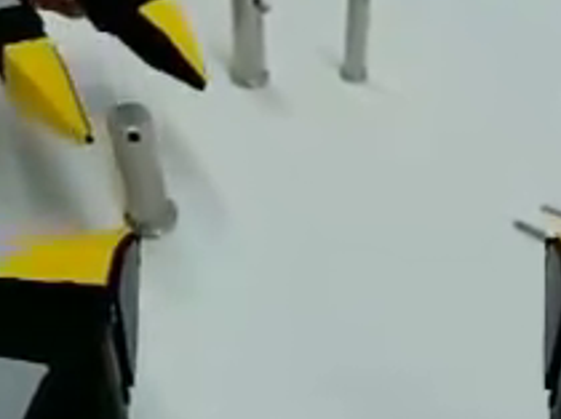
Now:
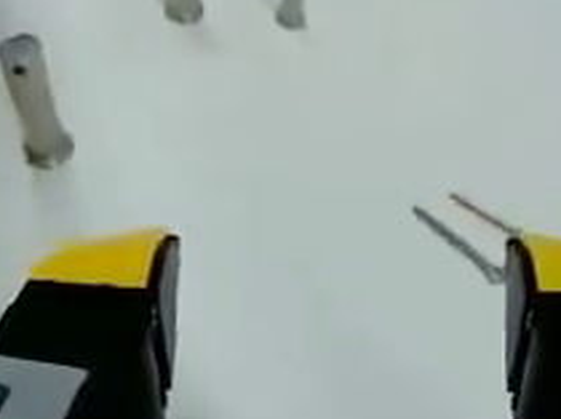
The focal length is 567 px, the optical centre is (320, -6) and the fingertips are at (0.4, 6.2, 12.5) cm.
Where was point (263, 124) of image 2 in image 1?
[355, 169]
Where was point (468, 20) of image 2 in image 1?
[513, 56]
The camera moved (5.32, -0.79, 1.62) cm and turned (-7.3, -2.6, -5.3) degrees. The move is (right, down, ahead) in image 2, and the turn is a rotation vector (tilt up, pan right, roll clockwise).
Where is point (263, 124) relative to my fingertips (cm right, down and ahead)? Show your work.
In image 1: (355, 169)
Lens distortion: small
Without the rotation = (355, 169) rotated by (7.3, 2.6, 5.3) degrees = (367, 97)
Shift in x = 367 - 263 = 104 px
Pixels from centre = 367 - 320 = 47 px
Depth = (focal length · move right - pixels from centre · move ahead) / shift = (567 · 5.32 - 47 · 1.62) / 104 = (3016.44 - 76.14) / 104 = 2940.3 / 104 = 28.3 cm
Right of the camera ≈ -3.0 cm
Down from the camera ≈ 6.6 cm
Offset = (right, down, depth) - fingertips = (-3.0, 6.6, 28.3) - (0.4, 6.2, 12.5) = (-3.4, 0.4, 15.8) cm
Between the fingers? no
